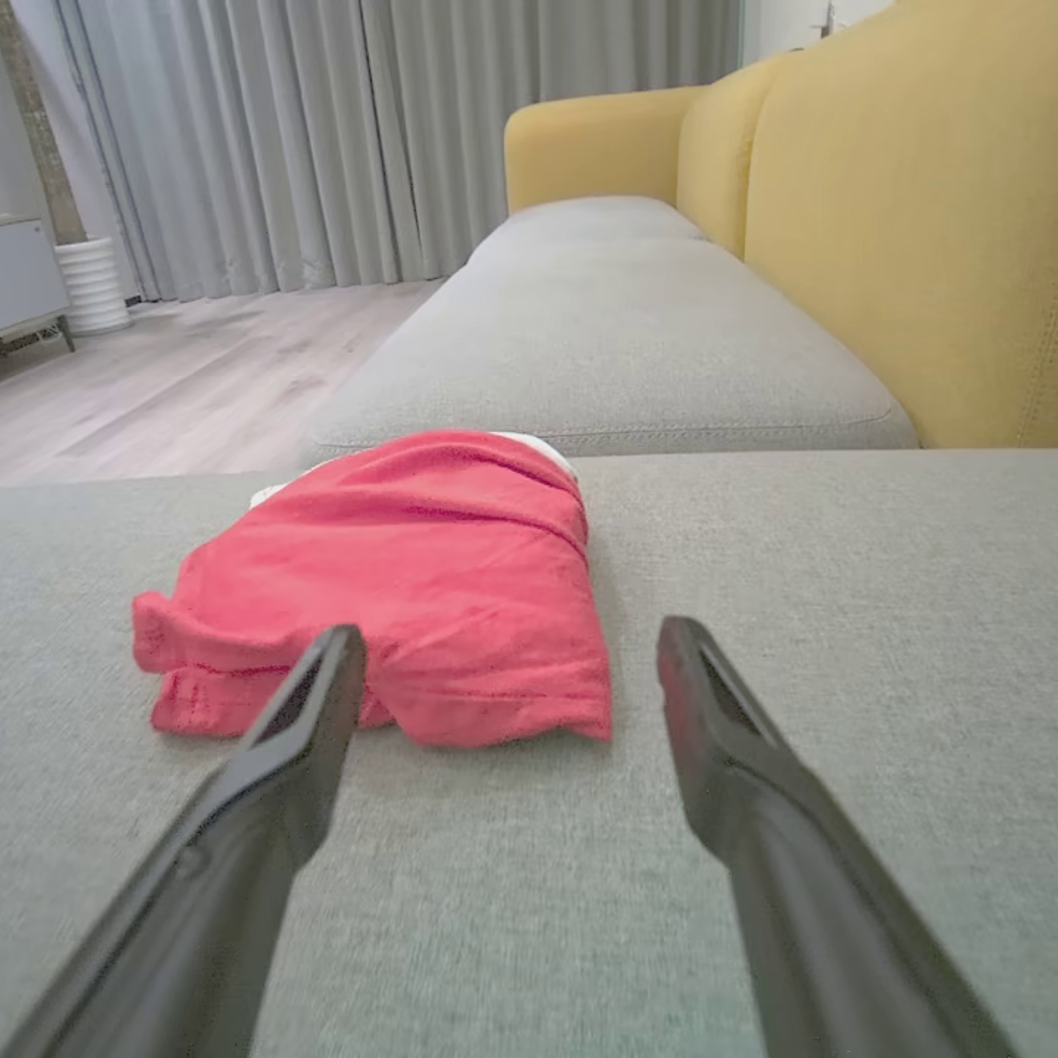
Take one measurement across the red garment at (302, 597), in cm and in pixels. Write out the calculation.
True size ≈ 15.6 cm
Edges: (134, 607), (588, 581)
Size in pixels = √((588 − 134)² + (607 − 581)²) = 455 px
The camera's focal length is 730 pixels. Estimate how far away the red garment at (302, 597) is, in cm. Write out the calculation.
Distance = focal length × true size ÷ size in pixels = 730 × 15.6 ÷ 455 = 25.0 cm
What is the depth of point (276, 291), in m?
3.750
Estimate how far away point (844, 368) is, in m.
0.683
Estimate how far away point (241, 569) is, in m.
0.269
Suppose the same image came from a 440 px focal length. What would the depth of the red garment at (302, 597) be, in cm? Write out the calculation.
Distance = focal length × true size ÷ size in pixels = 440 × 15.6 ÷ 455 = 15.1 cm
